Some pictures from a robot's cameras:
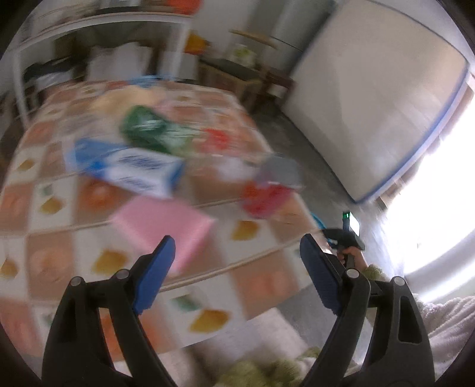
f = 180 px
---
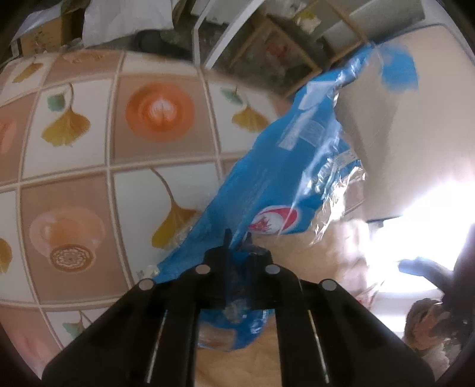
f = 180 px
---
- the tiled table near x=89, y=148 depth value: 109 millimetres
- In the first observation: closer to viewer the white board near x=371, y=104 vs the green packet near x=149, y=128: the green packet
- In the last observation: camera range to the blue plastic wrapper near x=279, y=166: 88 millimetres
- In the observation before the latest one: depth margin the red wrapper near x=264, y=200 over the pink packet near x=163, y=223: 49 millimetres
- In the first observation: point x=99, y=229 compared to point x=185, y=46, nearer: point x=99, y=229
